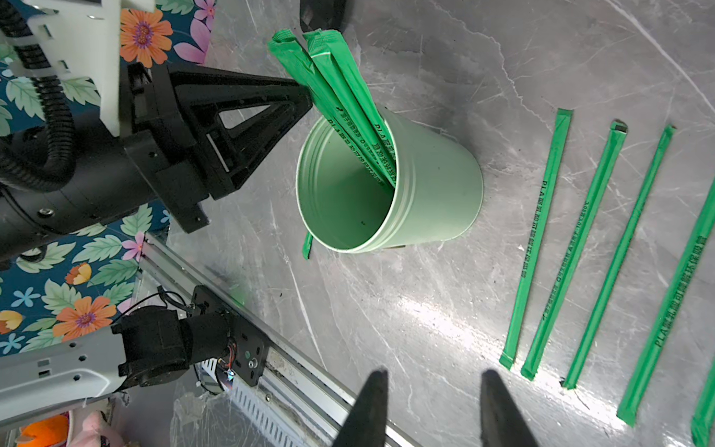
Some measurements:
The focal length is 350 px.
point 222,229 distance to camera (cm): 65.3
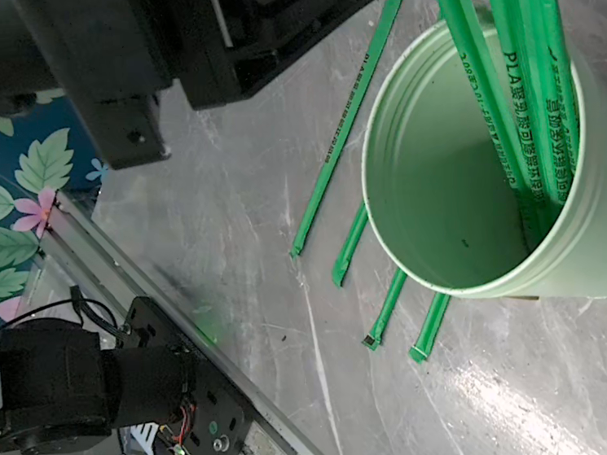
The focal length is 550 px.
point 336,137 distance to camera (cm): 48.2
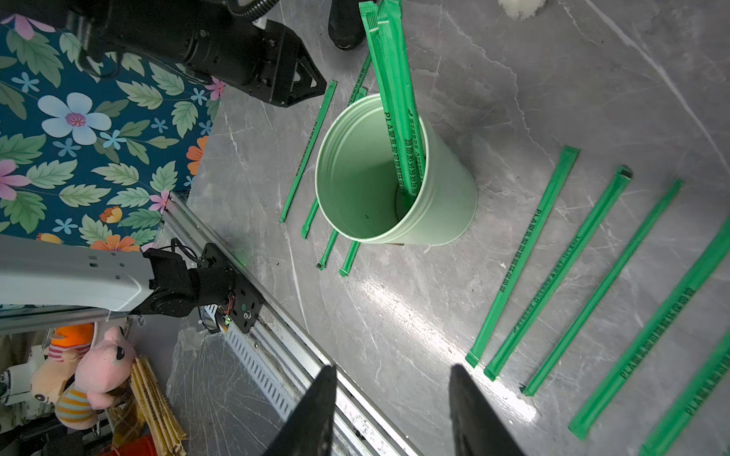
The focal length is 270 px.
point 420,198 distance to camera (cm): 17.7
